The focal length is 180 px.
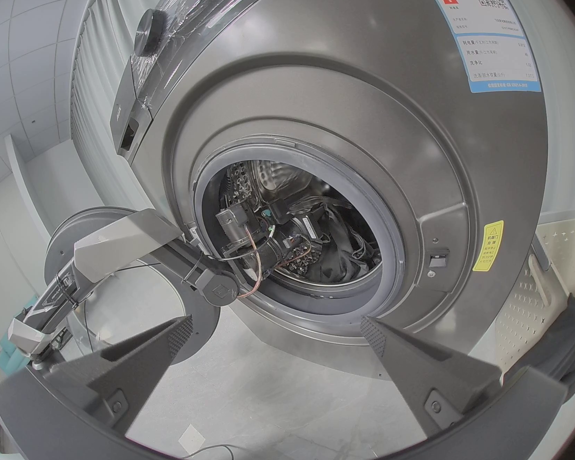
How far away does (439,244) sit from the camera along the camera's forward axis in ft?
0.46

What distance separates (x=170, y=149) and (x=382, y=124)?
26.8 cm

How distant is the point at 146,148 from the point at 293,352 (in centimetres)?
67.0

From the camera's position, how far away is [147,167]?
0.891ft

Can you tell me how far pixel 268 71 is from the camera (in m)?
0.11

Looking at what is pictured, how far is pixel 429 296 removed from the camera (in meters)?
0.17

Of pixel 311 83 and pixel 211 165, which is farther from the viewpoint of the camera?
pixel 211 165

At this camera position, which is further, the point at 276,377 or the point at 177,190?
the point at 276,377

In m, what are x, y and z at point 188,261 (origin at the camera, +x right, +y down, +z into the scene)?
(-0.143, 0.047, 0.238)

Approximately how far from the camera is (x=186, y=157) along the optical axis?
0.731 feet

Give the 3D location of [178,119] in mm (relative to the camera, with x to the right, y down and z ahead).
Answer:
(-134, -138, 178)

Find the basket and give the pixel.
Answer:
[565,253]

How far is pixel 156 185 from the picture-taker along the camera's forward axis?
0.964ft

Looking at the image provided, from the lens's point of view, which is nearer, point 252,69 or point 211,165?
point 252,69

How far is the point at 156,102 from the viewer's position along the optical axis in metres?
0.17

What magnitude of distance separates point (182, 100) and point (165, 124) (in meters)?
0.06

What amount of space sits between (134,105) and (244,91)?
195 mm

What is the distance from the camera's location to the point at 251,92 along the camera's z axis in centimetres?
13.2
